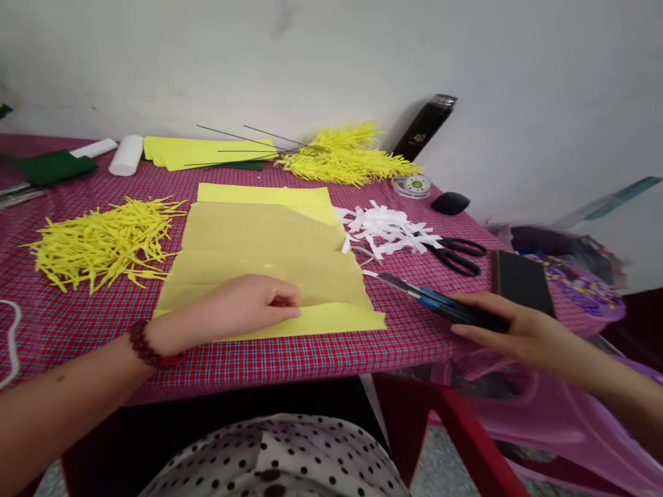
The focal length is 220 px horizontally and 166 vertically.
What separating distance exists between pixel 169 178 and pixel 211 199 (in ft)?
0.391

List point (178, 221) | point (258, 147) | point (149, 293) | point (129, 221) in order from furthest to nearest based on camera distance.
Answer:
point (258, 147) → point (178, 221) → point (129, 221) → point (149, 293)

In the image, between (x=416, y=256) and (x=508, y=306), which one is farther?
(x=416, y=256)

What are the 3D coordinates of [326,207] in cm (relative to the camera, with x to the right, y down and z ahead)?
(-1.2, -10.0, 41.2)

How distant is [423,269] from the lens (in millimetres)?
377

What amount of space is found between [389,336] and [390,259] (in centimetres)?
15.0

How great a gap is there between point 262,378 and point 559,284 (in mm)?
962

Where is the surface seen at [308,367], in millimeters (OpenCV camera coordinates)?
(-25, 160, 222)

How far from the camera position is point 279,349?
0.732ft

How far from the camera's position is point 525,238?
1.416m

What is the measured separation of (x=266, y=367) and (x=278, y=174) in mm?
453

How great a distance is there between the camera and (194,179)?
1.259 feet

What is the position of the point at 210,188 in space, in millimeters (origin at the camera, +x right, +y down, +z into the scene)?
(-224, -149, 369)

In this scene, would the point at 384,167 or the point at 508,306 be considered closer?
the point at 508,306

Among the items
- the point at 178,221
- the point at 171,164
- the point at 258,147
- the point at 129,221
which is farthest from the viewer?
the point at 258,147

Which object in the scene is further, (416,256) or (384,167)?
(384,167)

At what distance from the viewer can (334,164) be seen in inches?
18.82

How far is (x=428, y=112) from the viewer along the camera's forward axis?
0.522 metres

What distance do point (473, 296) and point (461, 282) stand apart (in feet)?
0.342

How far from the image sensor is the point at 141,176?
34.8 cm

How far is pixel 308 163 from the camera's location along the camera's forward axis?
18.31 inches

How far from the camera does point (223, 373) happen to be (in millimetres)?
192

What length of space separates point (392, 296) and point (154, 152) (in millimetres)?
559
